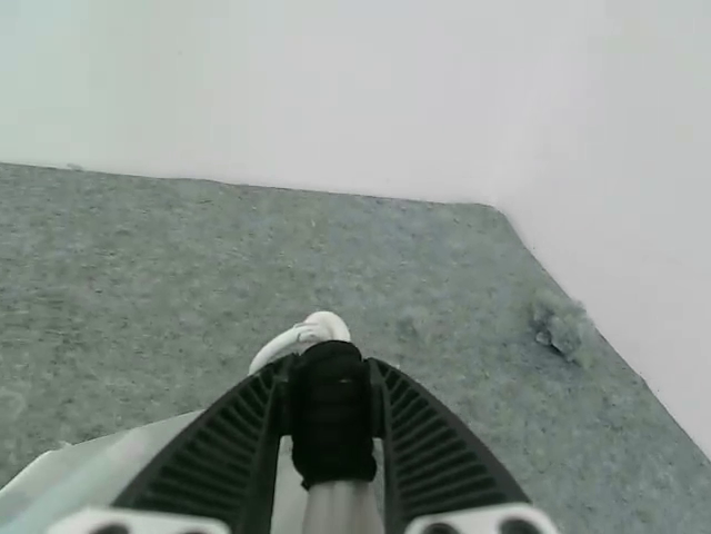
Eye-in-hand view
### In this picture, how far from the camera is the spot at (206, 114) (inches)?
19.4

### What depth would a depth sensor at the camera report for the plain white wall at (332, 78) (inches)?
19.9

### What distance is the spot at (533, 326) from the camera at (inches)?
20.1

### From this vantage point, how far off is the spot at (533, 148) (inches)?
24.2

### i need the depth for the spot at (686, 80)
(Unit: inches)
17.6

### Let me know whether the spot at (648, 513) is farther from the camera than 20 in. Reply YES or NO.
NO

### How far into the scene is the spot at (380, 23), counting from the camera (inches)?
18.9

